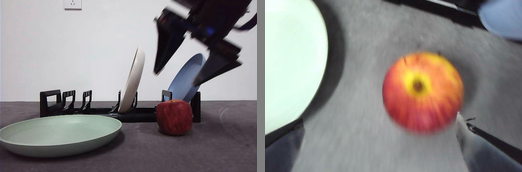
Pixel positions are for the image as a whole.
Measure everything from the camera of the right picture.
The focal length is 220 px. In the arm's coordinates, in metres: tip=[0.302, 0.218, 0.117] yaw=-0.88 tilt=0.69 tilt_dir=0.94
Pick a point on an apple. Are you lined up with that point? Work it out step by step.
Apple: at (423, 91)
Spot straight below the gripper: (401, 134)
Offset right in the image ≈ 0.025 m
Offset up in the image ≈ 0.032 m
Image right, in the arm's axes = (cos(yaw), sin(yaw)) = (cos(-0.88), sin(-0.88)) = (0.637, -0.771)
Image up, in the arm's axes = (-sin(yaw), cos(yaw)) = (0.771, 0.637)
Move = offset right × image right + offset up × image up = 0.025 × (0.637, -0.771) + 0.032 × (0.771, 0.637) = (0.041, 0.001) m
Target = tip + move = (0.302, 0.218) + (0.041, 0.001) = (0.343, 0.219) m
Length of the move = √(0.041² + 0.001²) = 0.041 m
Lined up (within 0.02 m)? 0.041 ≥ 0.02, so no
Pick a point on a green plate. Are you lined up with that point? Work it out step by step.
Green plate: at (267, 58)
Spot straight below the gripper: (401, 134)
Offset right in the image ≈ -0.173 m
Offset up in the image ≈ 0.095 m
Image right, in the arm's axes = (cos(yaw), sin(yaw)) = (cos(-0.88), sin(-0.88)) = (0.637, -0.771)
Image up, in the arm's axes = (-sin(yaw), cos(yaw)) = (0.771, 0.637)
Move = offset right × image right + offset up × image up = -0.173 × (0.637, -0.771) + 0.095 × (0.771, 0.637) = (-0.037, 0.194) m
Target = tip + move = (0.302, 0.218) + (-0.037, 0.194) = (0.265, 0.412) m
Length of the move = √((-0.037)² + 0.194²) = 0.197 m
Lined up (within 0.02 m)? 0.197 ≥ 0.02, so no
